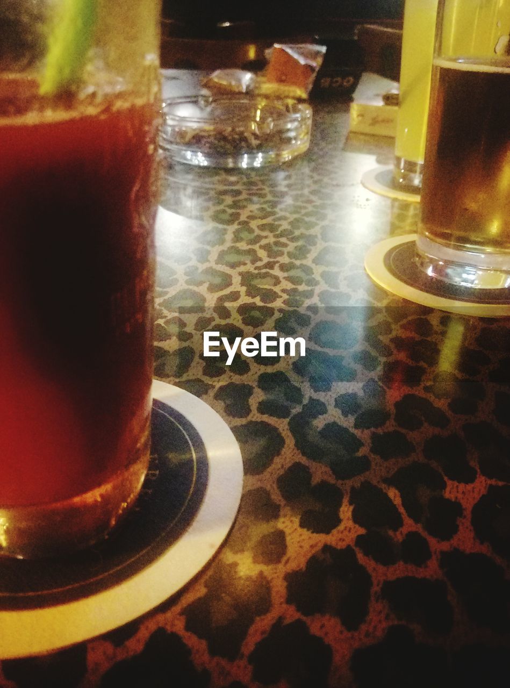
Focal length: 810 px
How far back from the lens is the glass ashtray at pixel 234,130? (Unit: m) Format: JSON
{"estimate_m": 0.765}
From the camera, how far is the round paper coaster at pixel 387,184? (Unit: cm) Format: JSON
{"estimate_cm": 71.9}
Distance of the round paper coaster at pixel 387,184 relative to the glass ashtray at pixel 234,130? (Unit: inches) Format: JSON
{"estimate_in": 6.1}
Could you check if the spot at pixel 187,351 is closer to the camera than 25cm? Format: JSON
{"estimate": false}
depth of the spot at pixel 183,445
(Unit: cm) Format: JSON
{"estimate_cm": 42.9}
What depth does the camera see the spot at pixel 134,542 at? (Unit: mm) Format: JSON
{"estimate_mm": 391}
